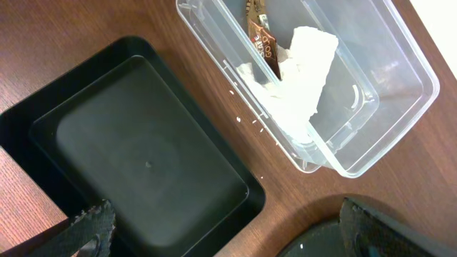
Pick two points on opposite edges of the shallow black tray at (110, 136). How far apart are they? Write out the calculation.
True size ≈ 19.3 cm
Edges: (69, 215), (200, 111)
Apparent size = √((200 − 69)² + (215 − 111)²) = 167 px
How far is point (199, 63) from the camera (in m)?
0.33
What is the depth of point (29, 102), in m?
0.25
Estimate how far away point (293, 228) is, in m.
0.35
